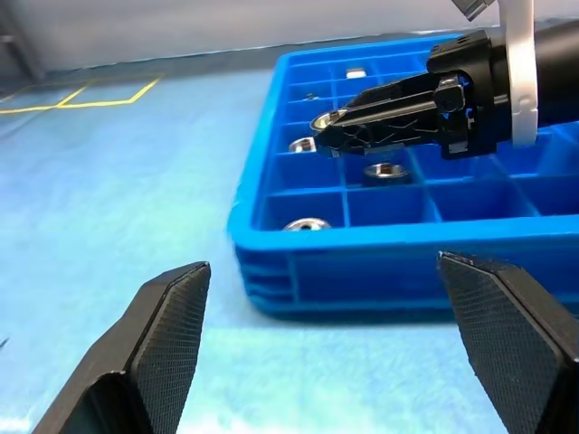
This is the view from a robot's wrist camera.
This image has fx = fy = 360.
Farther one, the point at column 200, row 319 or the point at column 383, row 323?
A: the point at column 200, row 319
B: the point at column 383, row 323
B
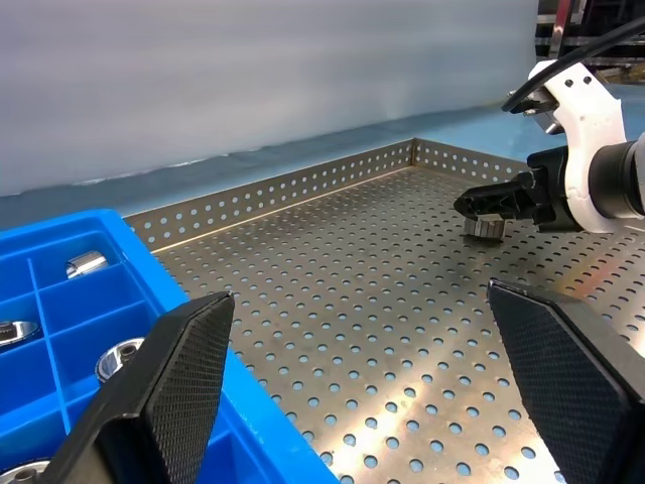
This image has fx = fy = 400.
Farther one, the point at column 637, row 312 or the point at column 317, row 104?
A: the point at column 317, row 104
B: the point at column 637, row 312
A
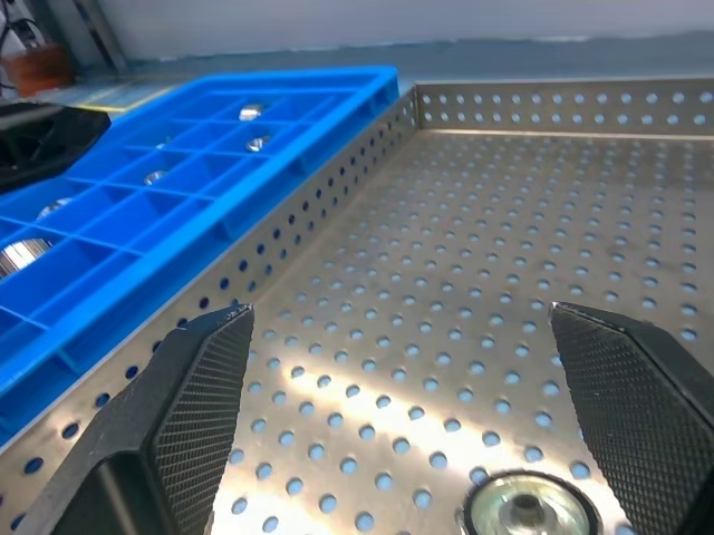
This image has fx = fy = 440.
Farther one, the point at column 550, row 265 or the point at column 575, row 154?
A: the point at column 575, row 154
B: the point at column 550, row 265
A
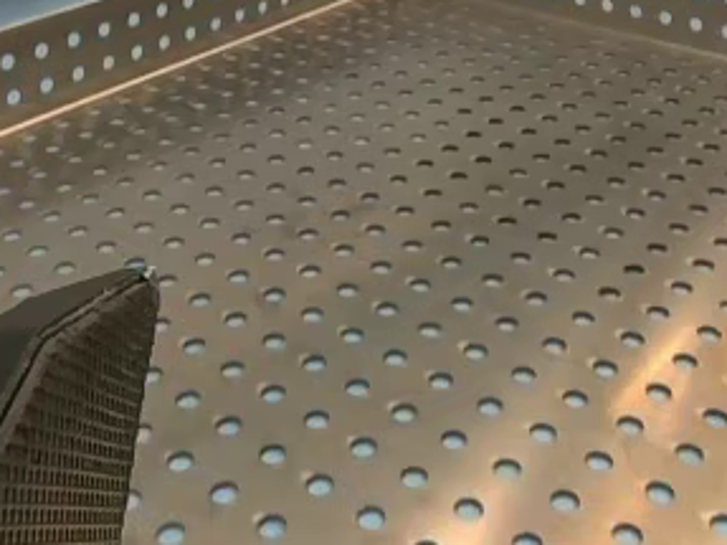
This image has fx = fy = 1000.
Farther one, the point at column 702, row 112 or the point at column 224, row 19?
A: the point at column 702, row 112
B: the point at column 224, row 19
B
